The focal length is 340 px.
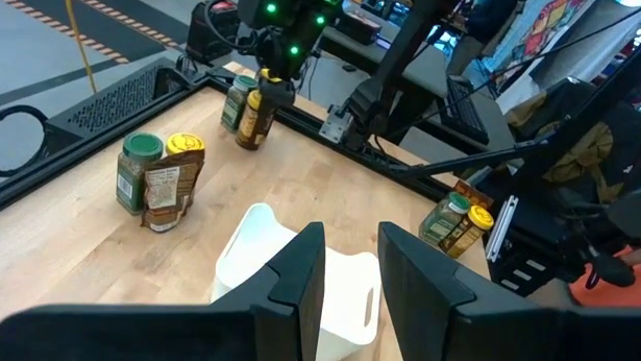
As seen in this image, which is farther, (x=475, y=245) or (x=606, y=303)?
(x=606, y=303)

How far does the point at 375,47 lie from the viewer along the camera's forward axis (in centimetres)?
103.7

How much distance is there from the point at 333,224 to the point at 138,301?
0.326m

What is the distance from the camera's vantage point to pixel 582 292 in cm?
217.4

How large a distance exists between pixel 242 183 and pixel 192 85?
275mm

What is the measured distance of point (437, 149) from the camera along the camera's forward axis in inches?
42.01

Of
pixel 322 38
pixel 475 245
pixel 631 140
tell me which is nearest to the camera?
pixel 475 245

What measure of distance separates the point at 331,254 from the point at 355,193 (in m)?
0.240

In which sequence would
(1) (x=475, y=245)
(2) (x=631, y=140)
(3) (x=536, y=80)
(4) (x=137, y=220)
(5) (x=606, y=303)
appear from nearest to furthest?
(4) (x=137, y=220) → (1) (x=475, y=245) → (2) (x=631, y=140) → (5) (x=606, y=303) → (3) (x=536, y=80)

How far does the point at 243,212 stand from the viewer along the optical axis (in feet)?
1.767

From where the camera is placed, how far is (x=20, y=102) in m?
1.576

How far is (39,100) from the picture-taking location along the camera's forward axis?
5.377 ft

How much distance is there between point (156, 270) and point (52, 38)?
7.884ft

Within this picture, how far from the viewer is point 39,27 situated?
2077mm

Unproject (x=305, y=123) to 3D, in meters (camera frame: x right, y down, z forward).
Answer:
(-0.034, -0.133, 0.794)

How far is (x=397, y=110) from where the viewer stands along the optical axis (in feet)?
3.474

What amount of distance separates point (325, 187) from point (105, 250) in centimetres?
38.9

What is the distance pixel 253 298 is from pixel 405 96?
41.05 inches

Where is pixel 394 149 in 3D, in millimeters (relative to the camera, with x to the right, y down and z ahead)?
(197, -82, 903)

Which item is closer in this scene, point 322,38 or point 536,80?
point 322,38

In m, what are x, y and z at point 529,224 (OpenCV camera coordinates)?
(0.541, 0.114, 0.868)

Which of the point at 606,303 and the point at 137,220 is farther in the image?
the point at 606,303

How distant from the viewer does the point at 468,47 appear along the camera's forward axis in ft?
11.547
